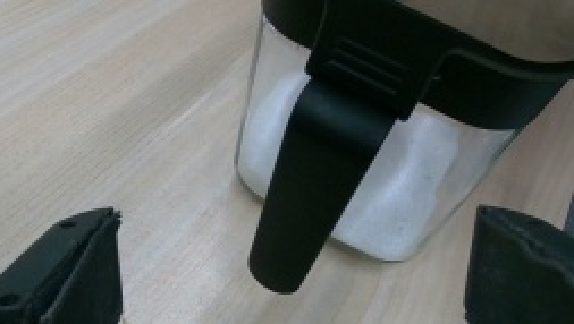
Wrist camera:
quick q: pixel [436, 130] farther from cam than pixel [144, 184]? no
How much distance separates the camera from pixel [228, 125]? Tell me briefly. About 7.6 inches from the camera.
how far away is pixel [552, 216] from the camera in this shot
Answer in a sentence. The depth is 7.7 inches.
